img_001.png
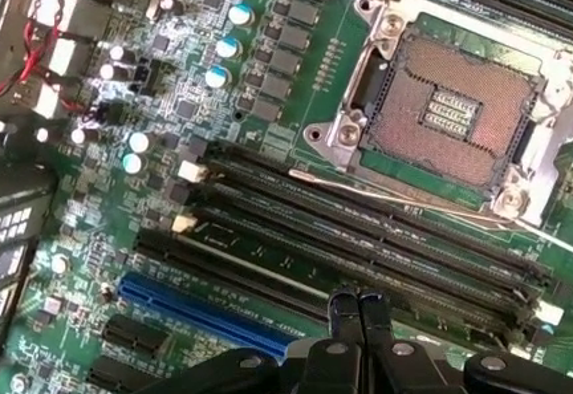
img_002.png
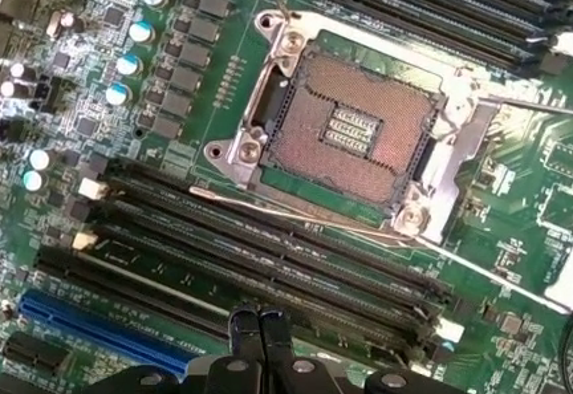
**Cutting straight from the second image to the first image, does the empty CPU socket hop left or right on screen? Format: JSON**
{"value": "right"}

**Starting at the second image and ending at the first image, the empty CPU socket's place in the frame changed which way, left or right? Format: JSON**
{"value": "right"}

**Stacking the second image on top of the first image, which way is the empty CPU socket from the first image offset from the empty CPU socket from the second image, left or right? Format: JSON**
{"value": "right"}

